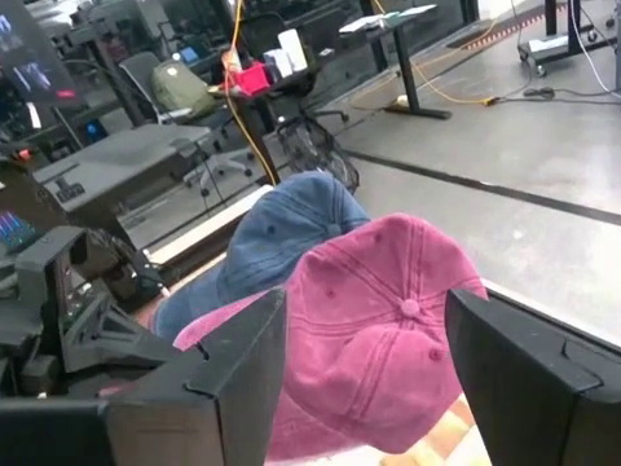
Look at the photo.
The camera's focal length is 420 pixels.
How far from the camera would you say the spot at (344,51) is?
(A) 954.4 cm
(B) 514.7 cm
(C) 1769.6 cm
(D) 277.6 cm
D
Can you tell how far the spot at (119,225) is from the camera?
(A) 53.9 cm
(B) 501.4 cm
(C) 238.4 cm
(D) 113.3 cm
D
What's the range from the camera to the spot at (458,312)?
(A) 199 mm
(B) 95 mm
B
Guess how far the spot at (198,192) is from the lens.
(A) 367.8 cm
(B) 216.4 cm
A
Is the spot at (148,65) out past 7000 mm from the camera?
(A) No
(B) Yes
A
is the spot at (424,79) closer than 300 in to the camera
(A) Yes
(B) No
A
